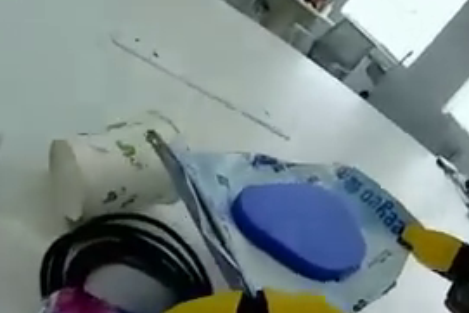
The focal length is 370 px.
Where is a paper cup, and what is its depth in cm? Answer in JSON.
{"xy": [106, 172], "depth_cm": 20.3}
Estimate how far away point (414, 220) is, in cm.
26.0
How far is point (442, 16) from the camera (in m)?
3.14
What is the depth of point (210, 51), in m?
0.62
